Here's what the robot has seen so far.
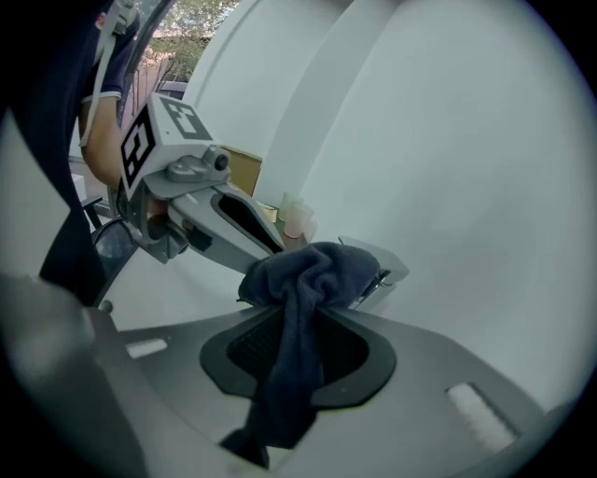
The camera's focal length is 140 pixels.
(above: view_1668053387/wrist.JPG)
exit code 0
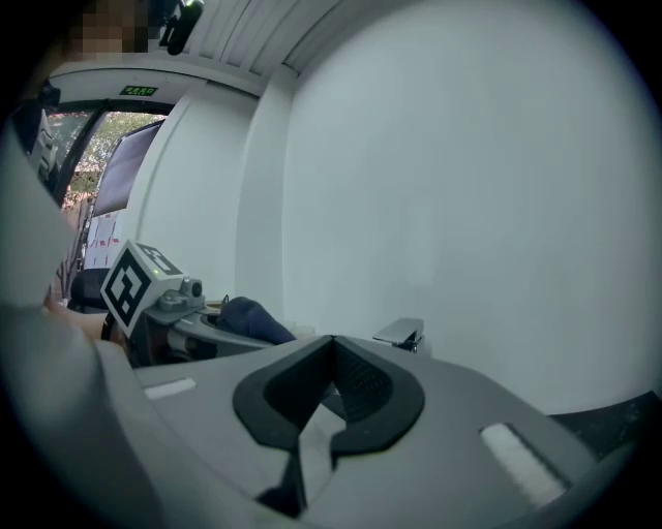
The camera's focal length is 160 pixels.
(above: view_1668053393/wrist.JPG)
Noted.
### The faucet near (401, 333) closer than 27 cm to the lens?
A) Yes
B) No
A) Yes

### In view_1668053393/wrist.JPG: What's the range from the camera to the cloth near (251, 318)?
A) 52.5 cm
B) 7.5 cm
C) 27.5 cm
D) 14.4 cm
D) 14.4 cm

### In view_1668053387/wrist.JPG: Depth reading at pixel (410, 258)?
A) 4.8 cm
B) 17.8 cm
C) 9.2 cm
B) 17.8 cm

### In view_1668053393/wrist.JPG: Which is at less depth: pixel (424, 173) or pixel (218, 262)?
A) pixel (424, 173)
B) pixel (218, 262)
A) pixel (424, 173)

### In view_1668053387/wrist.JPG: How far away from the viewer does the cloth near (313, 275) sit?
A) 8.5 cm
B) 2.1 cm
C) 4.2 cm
A) 8.5 cm

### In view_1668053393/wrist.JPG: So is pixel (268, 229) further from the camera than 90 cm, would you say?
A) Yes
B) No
B) No

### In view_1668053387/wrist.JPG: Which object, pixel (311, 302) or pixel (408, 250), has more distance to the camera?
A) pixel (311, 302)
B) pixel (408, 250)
B) pixel (408, 250)

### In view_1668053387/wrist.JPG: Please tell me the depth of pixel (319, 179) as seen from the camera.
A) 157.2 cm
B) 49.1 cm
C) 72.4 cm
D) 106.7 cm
B) 49.1 cm

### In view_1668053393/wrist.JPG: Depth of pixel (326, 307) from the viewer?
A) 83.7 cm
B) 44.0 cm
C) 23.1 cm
B) 44.0 cm

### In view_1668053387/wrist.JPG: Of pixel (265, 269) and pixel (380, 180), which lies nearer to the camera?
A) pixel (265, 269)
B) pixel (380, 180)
A) pixel (265, 269)

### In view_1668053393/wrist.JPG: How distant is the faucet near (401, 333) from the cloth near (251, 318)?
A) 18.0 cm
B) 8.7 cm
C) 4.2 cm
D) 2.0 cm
A) 18.0 cm

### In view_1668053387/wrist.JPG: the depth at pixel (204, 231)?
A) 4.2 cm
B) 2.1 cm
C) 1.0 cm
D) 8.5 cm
D) 8.5 cm

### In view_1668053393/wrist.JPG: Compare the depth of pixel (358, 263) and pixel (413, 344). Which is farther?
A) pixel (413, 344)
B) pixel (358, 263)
B) pixel (358, 263)

